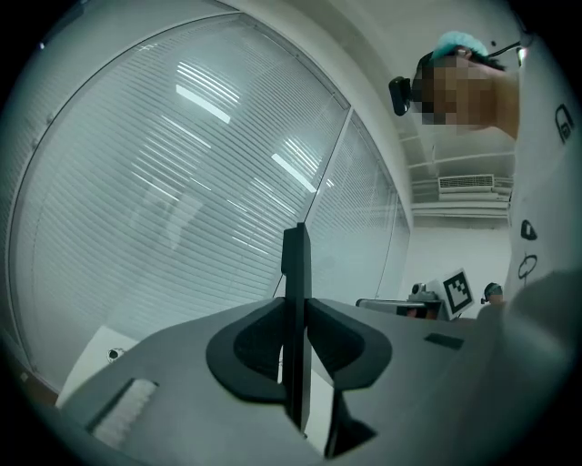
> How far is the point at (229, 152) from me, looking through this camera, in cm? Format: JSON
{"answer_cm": 39.0}
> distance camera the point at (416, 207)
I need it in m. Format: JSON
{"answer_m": 1.791}
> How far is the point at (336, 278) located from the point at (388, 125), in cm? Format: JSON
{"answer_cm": 205.8}
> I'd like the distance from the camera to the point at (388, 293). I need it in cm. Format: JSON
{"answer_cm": 130.0}
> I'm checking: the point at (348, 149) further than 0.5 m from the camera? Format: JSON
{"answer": true}
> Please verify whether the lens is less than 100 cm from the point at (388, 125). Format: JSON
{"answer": false}
